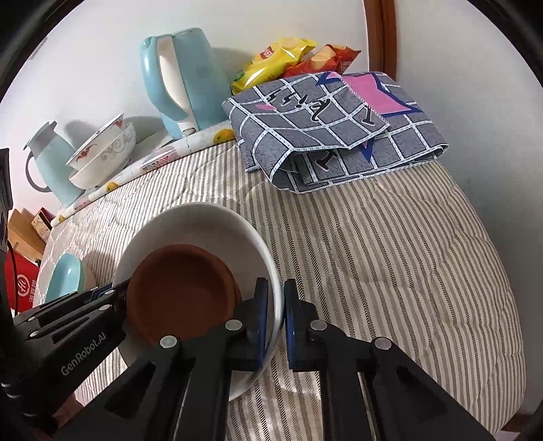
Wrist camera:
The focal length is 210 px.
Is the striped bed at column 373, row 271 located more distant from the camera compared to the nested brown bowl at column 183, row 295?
Yes.
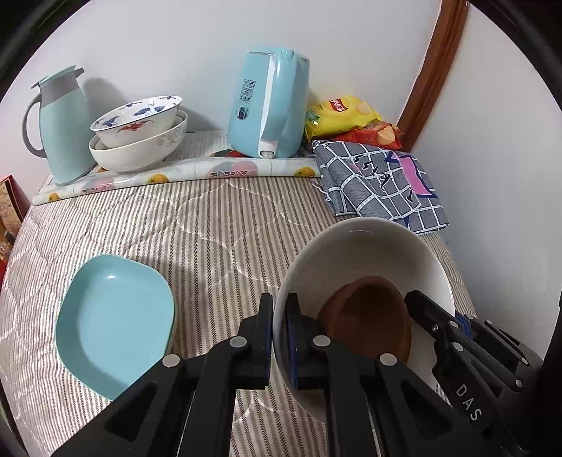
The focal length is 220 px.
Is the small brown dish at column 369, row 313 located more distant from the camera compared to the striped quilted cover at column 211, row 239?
No.
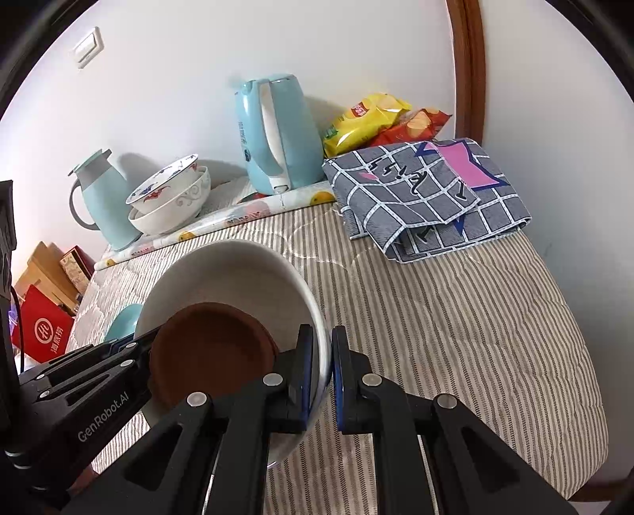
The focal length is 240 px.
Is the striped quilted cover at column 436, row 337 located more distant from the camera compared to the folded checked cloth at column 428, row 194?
No.
